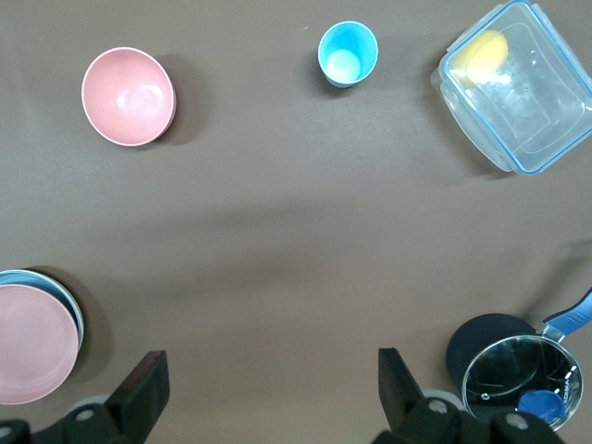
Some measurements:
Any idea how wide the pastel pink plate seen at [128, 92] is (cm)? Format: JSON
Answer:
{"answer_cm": 13.2}
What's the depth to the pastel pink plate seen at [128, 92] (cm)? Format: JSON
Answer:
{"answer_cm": 54.0}
